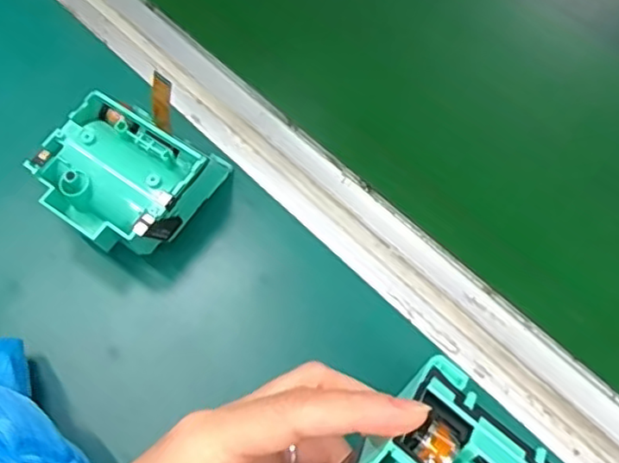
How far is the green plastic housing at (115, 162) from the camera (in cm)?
34.1
